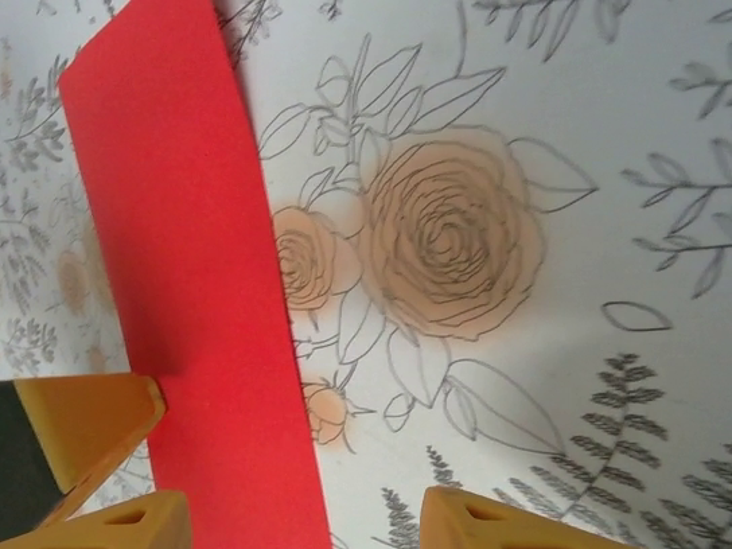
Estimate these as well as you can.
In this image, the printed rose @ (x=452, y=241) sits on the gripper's right.
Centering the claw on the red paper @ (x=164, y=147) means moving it 1.6 in left and 1.9 in up.
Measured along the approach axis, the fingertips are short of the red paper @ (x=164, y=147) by 3.7 in.
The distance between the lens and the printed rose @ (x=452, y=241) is 4.0 in.
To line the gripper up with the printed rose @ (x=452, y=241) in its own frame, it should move 1.1 in right and 1.6 in up.
